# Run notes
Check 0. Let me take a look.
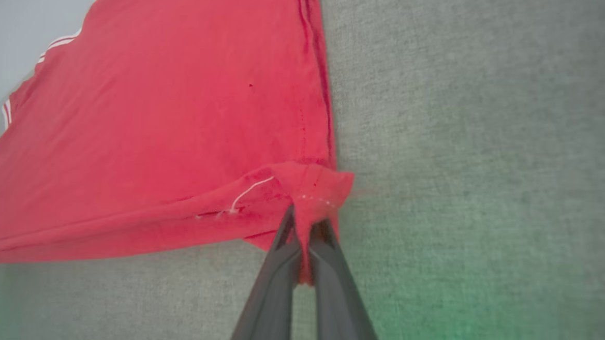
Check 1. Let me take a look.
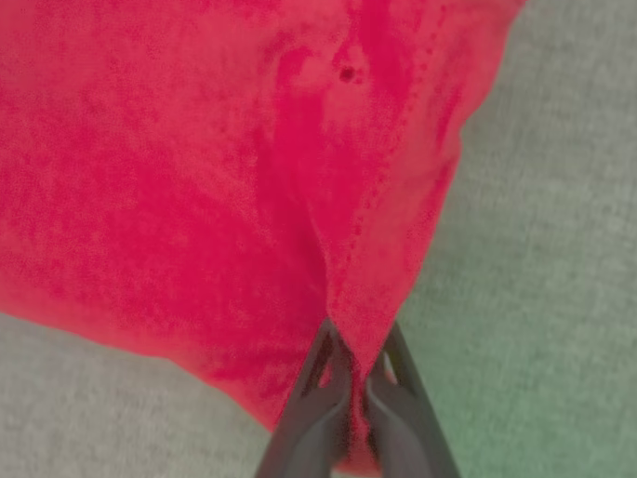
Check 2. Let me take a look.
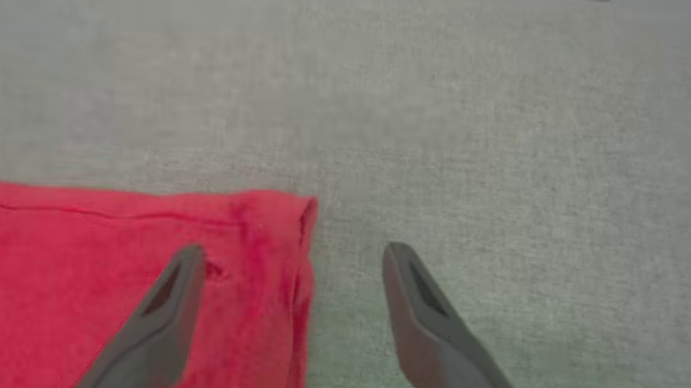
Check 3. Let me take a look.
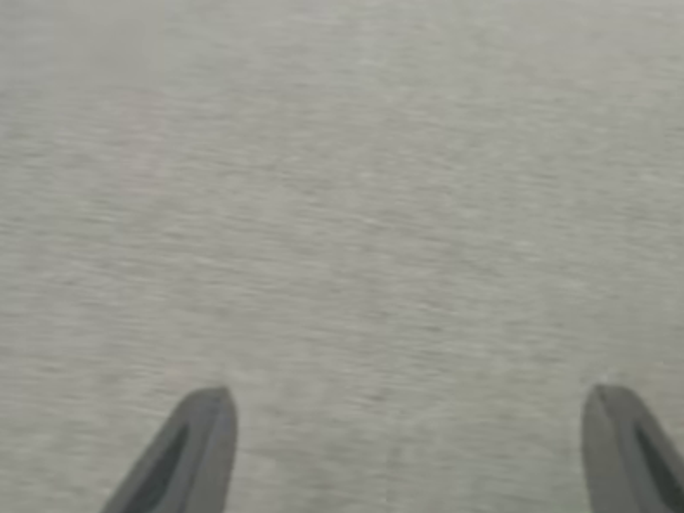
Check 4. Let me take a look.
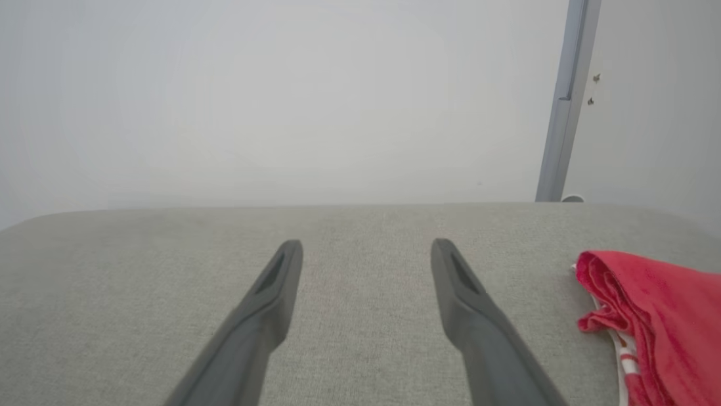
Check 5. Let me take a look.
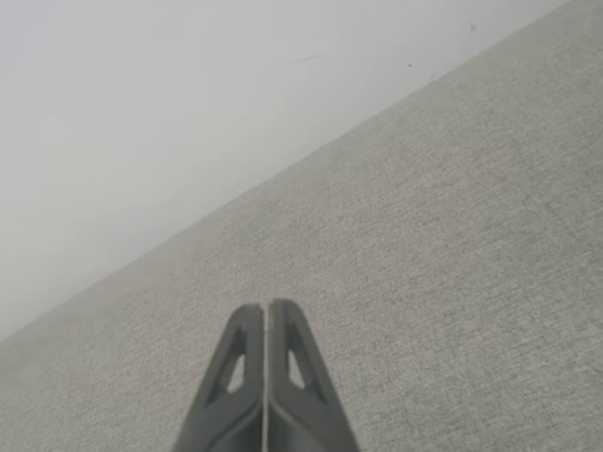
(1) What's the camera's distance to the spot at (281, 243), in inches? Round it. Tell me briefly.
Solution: About 13 inches from the camera.
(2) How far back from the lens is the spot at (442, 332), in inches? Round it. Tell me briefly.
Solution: Maybe 9 inches.
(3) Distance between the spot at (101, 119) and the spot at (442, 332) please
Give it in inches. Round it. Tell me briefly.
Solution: About 19 inches, straight-line.
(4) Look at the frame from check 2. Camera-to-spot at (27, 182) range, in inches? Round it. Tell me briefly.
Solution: Approximately 6 inches.
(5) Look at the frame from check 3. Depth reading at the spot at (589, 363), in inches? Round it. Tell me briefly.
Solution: 7 inches.
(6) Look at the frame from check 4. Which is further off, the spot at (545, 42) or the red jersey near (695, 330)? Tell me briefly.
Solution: Probably the spot at (545, 42).
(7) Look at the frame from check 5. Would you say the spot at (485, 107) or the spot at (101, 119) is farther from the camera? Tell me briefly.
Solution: The spot at (101, 119) is farther.
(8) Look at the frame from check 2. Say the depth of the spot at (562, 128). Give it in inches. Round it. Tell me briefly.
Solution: Roughly 8 inches from the viewpoint.
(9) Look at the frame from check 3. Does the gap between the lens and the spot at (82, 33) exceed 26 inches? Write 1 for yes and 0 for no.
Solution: 0
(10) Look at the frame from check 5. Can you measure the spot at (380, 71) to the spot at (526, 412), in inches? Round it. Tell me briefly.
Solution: Estimated: 18 inches.
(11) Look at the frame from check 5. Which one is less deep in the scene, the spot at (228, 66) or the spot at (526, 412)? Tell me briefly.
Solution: Should be the spot at (526, 412).
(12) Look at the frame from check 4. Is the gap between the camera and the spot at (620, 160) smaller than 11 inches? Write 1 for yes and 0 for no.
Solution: 0
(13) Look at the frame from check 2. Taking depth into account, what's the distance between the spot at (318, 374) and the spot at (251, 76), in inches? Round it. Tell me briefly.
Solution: They're about 5 inches apart.
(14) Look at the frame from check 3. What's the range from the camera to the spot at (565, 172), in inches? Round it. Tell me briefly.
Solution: About 9 inches from the camera.
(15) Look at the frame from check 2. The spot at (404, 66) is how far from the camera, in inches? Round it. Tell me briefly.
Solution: Depth: 8 inches.
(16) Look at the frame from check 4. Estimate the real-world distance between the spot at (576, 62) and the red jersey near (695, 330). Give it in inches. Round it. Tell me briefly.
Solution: Looks like 19 inches.
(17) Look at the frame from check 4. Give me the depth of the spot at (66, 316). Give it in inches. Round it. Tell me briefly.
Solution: I'd estimate 12 inches.
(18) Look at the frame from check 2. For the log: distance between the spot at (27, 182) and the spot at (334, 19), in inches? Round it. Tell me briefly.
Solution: Best guess: 6 inches.
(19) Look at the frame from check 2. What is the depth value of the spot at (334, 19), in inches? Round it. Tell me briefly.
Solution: The camera is 9 inches from the spot at (334, 19).
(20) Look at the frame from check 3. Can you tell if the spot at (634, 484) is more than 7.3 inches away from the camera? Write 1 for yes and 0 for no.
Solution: 0
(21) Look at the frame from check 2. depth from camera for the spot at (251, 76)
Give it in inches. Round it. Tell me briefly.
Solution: About 8 inches.
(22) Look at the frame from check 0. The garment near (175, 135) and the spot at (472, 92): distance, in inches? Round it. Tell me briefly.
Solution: Straight line: 6 inches.
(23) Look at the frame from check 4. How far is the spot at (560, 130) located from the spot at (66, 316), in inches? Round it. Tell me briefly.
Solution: About 29 inches, straight-line.
